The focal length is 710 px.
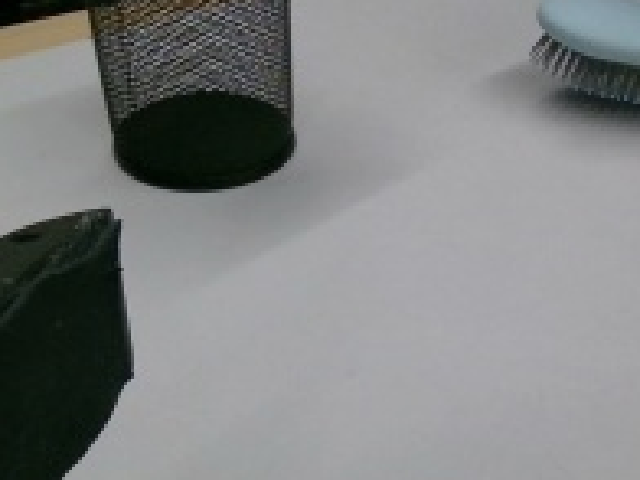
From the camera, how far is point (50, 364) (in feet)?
0.27

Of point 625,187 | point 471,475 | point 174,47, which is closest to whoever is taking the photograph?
point 471,475

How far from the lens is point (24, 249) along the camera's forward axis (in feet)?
0.28

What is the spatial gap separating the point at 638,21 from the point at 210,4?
0.788 ft

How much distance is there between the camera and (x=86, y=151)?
1.123ft

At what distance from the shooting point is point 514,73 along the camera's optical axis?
422mm

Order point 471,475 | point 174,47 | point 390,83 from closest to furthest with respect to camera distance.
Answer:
point 471,475, point 174,47, point 390,83

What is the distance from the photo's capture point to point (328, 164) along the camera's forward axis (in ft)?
1.10

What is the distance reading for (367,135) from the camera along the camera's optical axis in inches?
14.12

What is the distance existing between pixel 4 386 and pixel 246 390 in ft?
0.52

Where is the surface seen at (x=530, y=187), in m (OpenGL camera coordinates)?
(0.099, 0.024, -0.321)

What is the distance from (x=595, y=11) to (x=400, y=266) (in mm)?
211

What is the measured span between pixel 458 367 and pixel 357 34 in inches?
11.37

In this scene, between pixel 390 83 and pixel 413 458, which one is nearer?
pixel 413 458

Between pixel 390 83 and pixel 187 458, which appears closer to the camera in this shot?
pixel 187 458

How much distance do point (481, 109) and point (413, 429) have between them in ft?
0.72

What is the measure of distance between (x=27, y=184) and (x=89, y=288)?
0.25 metres

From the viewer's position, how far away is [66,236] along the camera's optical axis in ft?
0.29

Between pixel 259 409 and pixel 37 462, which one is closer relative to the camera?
pixel 37 462

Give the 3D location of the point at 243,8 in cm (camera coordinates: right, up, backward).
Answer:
(-2.8, 8.9, -27.8)

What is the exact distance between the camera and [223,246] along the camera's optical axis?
0.29 metres

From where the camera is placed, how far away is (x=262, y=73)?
0.30 meters

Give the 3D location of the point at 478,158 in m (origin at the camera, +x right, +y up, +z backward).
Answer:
(0.078, 0.040, -0.340)
